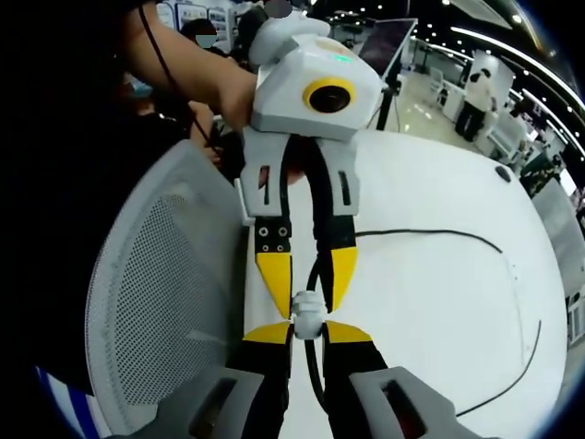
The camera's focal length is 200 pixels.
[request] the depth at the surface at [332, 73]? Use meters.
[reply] 0.073 meters
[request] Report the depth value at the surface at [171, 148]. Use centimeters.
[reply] 21.8 centimeters
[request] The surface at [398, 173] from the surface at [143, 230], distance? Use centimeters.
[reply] 48.3 centimeters
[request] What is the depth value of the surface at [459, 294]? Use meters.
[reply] 0.225 meters
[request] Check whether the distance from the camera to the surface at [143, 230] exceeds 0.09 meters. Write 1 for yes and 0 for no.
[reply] 1
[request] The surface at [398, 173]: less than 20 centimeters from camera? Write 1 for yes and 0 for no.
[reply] 0
